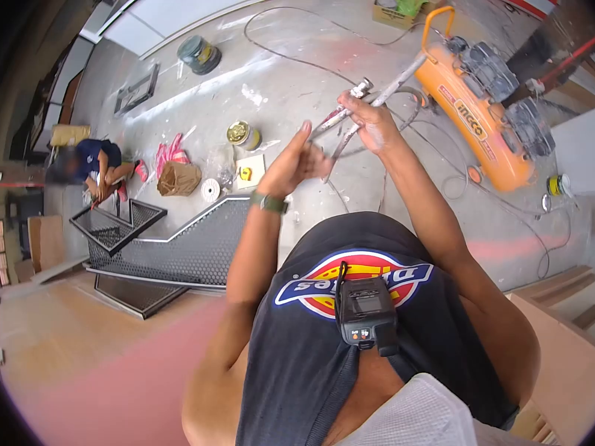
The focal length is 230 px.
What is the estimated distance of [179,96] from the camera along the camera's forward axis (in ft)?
5.388

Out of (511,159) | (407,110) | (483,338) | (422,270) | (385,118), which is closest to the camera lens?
(483,338)

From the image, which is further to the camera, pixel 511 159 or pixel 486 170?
pixel 486 170

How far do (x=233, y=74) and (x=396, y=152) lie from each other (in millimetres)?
1779

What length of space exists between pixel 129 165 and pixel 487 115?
8.803 feet

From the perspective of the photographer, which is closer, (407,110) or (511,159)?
(511,159)

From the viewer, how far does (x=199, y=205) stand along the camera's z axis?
160.4 cm

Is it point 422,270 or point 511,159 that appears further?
point 511,159

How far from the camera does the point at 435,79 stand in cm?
96.1

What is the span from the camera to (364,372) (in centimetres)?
16.5

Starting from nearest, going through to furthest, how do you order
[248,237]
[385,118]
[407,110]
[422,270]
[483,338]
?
[483,338], [422,270], [385,118], [248,237], [407,110]

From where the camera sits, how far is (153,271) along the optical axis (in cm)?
150.0

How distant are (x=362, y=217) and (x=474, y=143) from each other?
1.121 meters

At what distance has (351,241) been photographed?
13.28 inches

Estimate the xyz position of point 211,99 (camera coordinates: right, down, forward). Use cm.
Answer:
(-71.6, -100.2, 157.8)

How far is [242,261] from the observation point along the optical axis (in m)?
0.392

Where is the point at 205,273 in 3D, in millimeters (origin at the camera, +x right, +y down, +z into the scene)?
(-680, 373, 1562)

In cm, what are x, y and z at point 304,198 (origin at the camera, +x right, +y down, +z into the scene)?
(4.6, -16.0, 150.8)

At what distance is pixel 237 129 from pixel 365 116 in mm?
1208

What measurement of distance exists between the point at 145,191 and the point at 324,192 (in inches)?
63.81

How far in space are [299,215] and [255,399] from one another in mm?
1373

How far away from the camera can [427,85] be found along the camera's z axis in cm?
104.4

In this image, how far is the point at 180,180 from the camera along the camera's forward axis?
142.1 cm
